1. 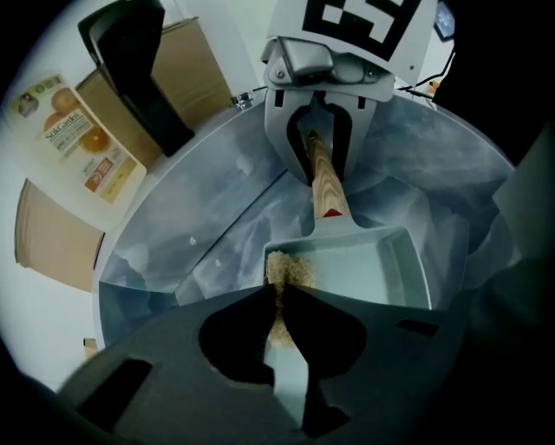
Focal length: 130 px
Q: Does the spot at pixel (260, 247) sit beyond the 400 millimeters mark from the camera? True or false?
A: False.
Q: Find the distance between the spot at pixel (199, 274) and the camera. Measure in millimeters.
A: 193 millimeters.
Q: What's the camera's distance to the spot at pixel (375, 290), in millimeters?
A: 114 millimeters.
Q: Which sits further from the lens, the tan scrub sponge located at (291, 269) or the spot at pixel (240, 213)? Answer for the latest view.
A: The spot at pixel (240, 213).
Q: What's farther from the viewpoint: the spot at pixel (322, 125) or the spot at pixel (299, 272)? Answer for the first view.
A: The spot at pixel (322, 125).
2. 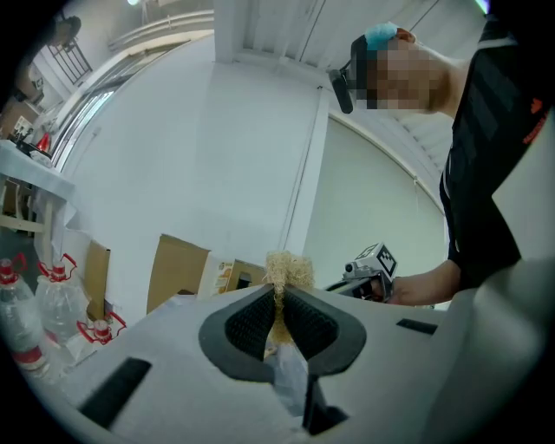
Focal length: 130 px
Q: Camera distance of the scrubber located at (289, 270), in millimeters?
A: 121 millimeters.
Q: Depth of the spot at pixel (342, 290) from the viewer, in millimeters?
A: 184 millimeters.
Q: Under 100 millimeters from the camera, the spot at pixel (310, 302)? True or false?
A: True.
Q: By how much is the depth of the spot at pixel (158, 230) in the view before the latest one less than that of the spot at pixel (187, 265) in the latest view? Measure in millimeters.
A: 388 millimeters.
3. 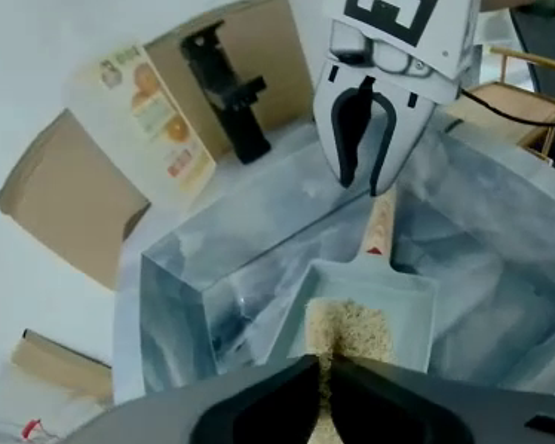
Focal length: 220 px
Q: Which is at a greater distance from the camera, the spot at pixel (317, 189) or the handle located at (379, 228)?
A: The spot at pixel (317, 189).
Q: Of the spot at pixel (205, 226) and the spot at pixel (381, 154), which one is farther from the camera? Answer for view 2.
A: The spot at pixel (381, 154).
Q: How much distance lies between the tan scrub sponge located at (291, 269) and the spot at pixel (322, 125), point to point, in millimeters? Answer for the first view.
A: 228 millimeters.
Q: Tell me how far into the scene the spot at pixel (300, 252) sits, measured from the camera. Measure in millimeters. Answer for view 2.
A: 643 millimeters.
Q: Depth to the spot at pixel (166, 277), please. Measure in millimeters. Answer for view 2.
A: 485 millimeters.
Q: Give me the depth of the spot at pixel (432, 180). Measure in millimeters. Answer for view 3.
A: 278 millimeters.
